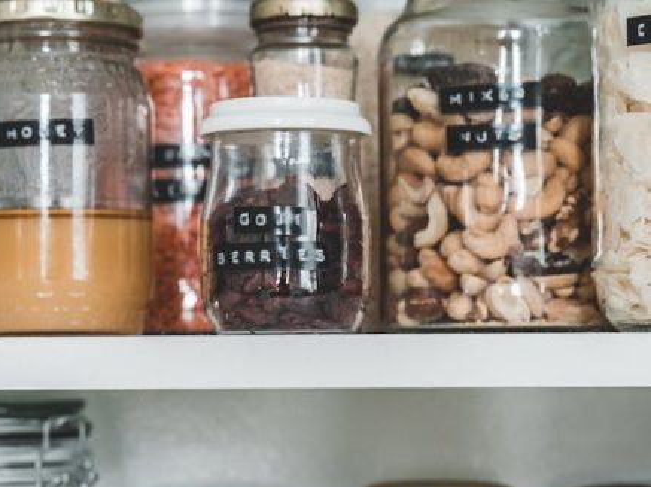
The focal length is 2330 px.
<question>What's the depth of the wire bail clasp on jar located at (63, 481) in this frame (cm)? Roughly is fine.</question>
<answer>102</answer>
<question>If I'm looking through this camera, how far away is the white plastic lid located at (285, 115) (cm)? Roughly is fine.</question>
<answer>91</answer>
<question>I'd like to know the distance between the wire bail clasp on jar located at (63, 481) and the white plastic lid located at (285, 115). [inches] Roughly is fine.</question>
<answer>8</answer>
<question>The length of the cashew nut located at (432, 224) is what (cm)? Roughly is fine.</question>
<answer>2</answer>
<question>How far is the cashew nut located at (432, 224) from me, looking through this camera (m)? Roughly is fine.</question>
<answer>0.95</answer>
